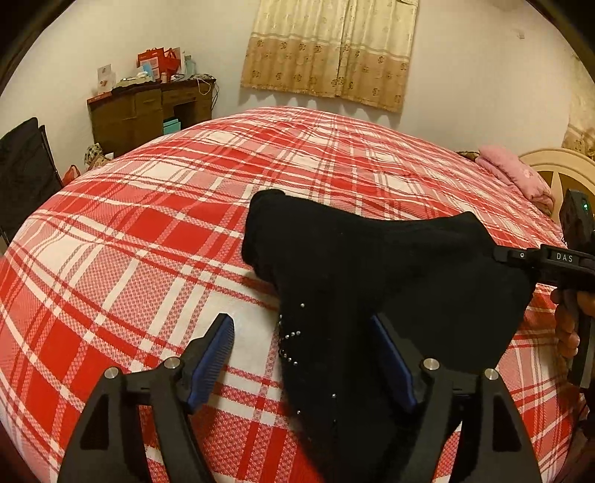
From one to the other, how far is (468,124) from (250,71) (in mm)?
2235

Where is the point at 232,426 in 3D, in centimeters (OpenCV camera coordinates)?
(-3.2, 8.2, 8.5)

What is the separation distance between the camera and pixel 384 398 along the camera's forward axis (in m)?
0.080

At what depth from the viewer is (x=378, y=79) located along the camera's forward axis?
1.531m

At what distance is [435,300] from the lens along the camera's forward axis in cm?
13.9

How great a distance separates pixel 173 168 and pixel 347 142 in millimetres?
453

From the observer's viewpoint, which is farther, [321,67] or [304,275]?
[321,67]

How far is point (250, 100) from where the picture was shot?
1.901m

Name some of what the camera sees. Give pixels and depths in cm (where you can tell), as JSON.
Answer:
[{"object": "black chair", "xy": [22, 167]}, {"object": "brown dresser", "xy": [149, 108], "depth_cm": 111.0}, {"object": "red plaid bed", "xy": [149, 223], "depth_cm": 16.3}, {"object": "cream headboard", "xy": [557, 171]}]

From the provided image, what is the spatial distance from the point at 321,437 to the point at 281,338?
0.048m

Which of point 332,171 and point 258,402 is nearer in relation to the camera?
point 258,402

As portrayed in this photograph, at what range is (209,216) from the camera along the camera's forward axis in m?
0.190

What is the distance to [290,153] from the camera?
0.378m

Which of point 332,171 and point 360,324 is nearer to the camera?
point 360,324

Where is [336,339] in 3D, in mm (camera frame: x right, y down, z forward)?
(16, 36, 94)

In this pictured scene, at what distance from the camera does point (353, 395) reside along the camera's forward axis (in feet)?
0.268

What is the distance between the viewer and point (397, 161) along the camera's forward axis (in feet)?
1.612

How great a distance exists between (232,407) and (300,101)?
237.0cm
